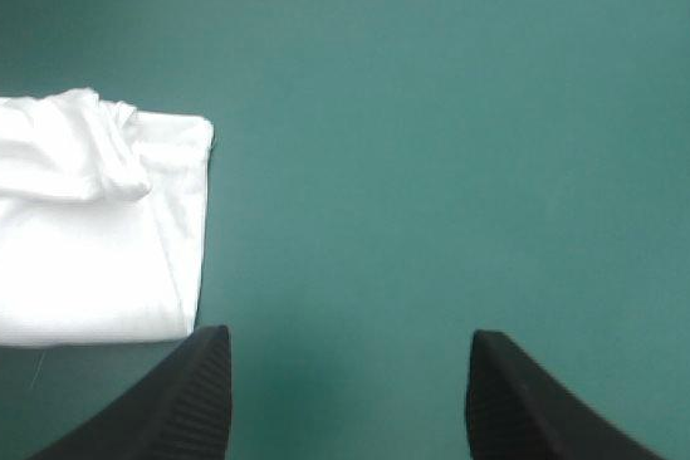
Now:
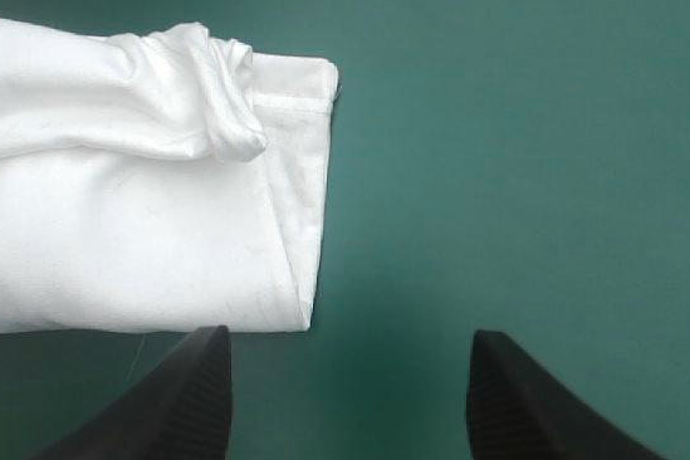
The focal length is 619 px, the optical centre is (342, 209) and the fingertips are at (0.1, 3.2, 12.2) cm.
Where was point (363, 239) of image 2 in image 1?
[237, 262]
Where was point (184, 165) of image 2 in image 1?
[78, 206]
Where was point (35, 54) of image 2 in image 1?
out of view
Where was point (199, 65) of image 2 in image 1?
[90, 123]
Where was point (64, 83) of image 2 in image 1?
out of view
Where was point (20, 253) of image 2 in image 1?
out of view
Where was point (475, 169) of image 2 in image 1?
[329, 203]
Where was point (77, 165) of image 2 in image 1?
out of view
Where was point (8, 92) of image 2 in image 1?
out of view
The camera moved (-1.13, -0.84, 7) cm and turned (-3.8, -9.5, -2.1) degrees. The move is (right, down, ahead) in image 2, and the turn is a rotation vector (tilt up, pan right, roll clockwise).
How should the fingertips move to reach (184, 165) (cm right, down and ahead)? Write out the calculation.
Match in image 1: (78, 206)
Lens distortion: small, but the point shifts too little to triangulate reliably
Depth ≈ 27.6 cm
Right of the camera = (x − centre x) × depth / focal length = (184 − 342) × 27.6 / 619 = -7.0 cm
Down from the camera = (y − centre y) × depth / focal length = (165 − 209) × 27.6 / 619 = -2.0 cm
From the fingertips = (right, down, depth) − fingertips = (-7.0, -2.0, 27.6) − (0.1, 3.2, 12.2) = (-7.1, -5.2, 15.4) cm
Between the fingers? no
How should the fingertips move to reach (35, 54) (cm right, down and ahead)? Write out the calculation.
Match in image 1: out of view, so can't triangulate
Depth ≈ 27.0 cm
Right of the camera ≈ -13.2 cm
Down from the camera ≈ -6.7 cm
From the fingertips = (right, down, depth) − fingertips = (-13.2, -6.7, 27.0) − (0.1, 3.2, 12.2) = (-13.3, -9.9, 14.8) cm
Between the fingers? no
